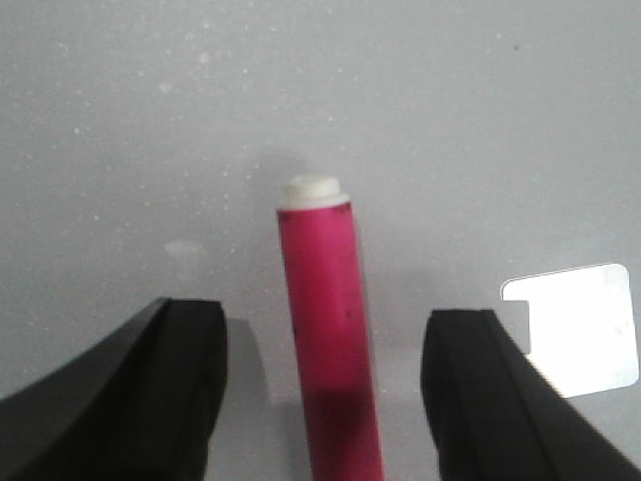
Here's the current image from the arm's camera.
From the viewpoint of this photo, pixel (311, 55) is 4.9 in away.
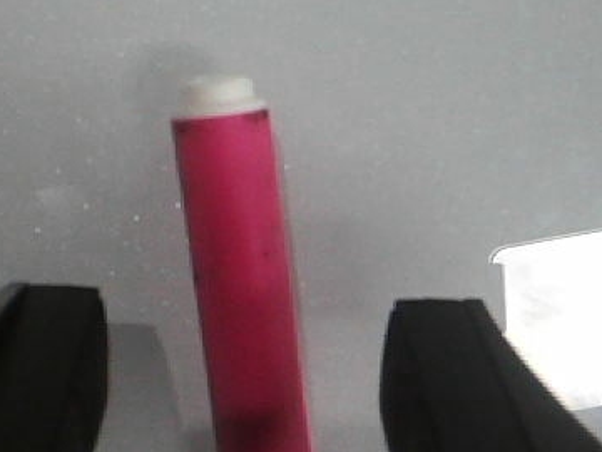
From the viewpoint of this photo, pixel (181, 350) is 5.6 in away.
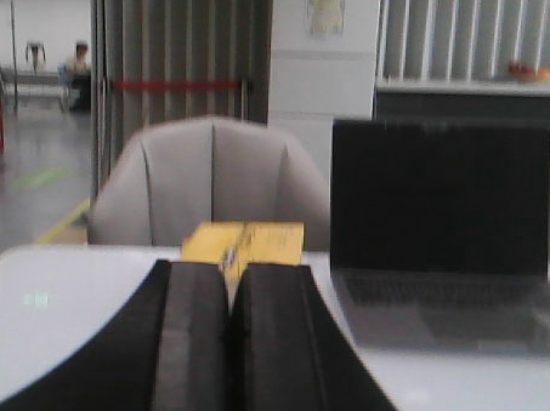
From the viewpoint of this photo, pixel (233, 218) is 47.5 in away.
